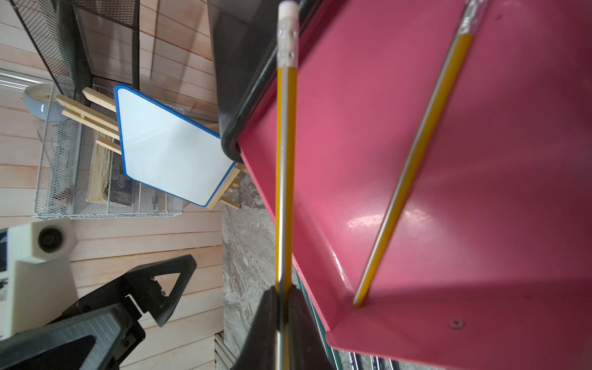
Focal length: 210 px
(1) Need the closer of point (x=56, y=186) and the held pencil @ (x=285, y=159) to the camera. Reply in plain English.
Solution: Comparing point (x=56, y=186) and the held pencil @ (x=285, y=159), the smaller distance from the camera belongs to the held pencil @ (x=285, y=159).
